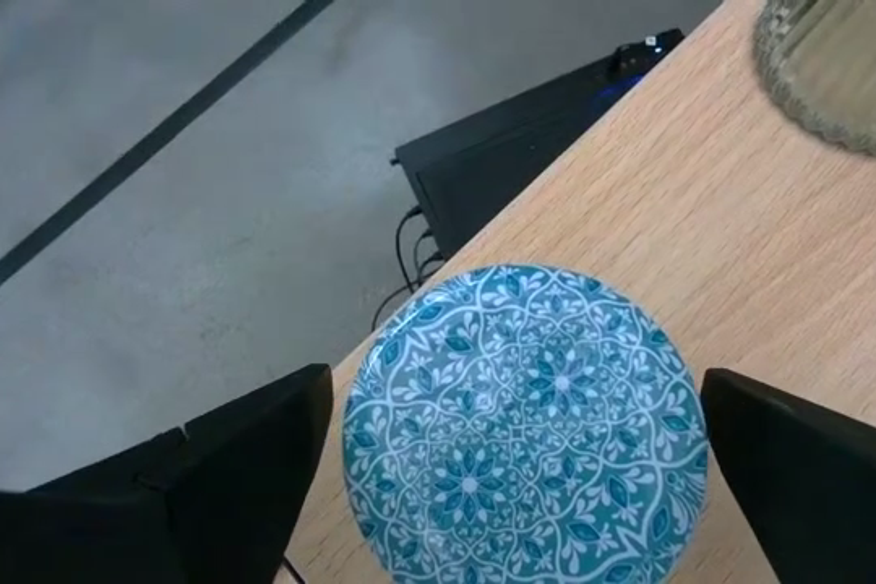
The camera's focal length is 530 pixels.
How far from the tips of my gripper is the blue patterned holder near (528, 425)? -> 2.6cm
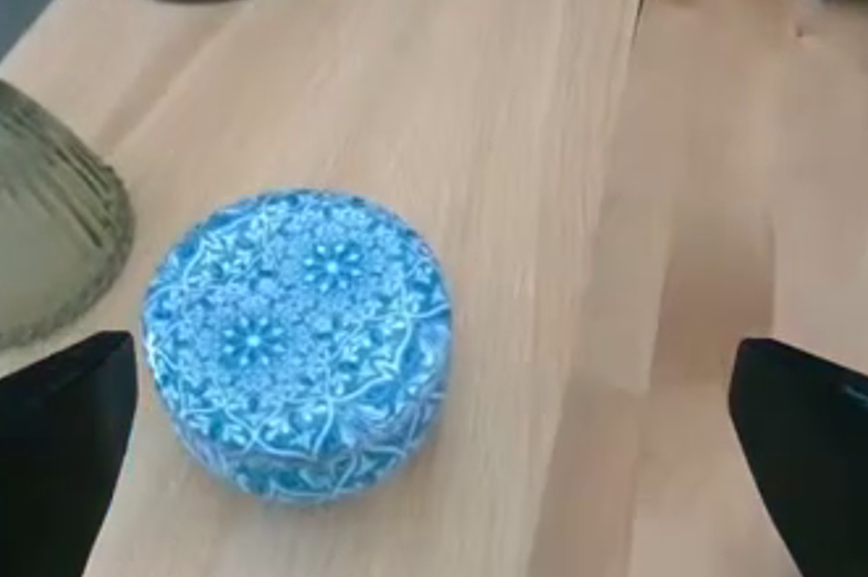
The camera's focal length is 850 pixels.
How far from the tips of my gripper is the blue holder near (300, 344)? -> 5.7cm
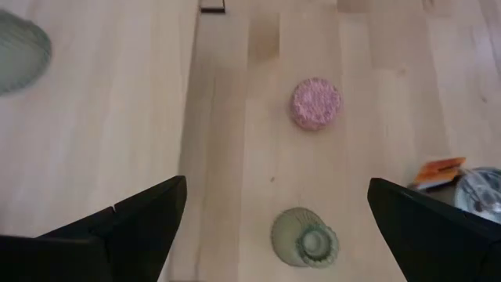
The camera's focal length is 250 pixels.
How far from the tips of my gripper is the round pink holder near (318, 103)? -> 23.1cm
